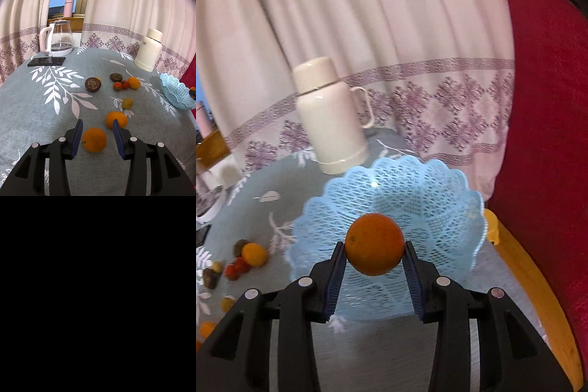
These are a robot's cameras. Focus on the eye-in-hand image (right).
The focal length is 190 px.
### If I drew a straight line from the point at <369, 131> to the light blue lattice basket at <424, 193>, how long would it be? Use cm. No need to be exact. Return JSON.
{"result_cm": 34}

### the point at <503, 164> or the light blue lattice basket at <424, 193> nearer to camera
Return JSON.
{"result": "light blue lattice basket at <424, 193>"}

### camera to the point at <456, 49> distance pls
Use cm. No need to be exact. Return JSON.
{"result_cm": 48}

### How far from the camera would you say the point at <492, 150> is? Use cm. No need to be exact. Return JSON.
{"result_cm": 80}

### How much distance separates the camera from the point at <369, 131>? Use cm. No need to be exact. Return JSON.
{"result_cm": 51}

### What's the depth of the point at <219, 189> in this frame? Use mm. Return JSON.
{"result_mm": 422}

